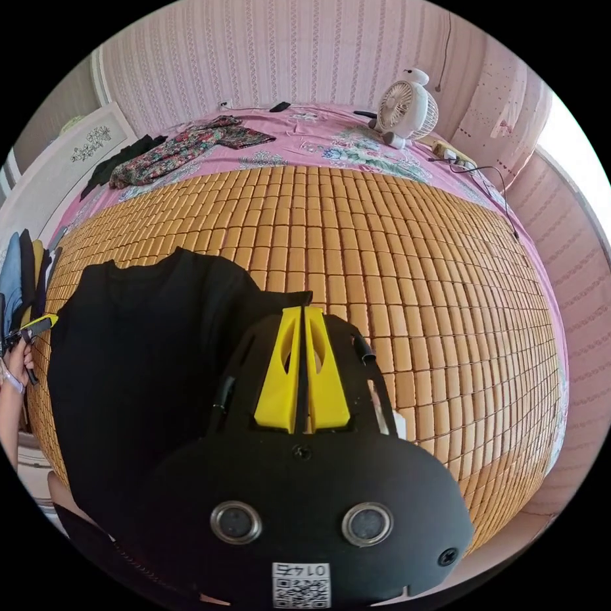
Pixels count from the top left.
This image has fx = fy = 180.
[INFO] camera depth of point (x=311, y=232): 9.0 inches
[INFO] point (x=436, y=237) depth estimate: 9.4 inches
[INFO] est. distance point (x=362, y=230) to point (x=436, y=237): 5.2 inches
